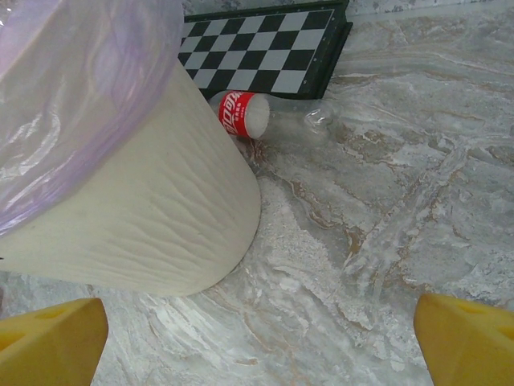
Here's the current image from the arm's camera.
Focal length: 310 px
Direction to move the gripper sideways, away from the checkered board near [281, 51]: left.
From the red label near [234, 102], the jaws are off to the right as seen in the photo.
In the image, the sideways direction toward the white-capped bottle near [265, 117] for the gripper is right.
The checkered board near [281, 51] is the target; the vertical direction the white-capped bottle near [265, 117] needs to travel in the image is up.
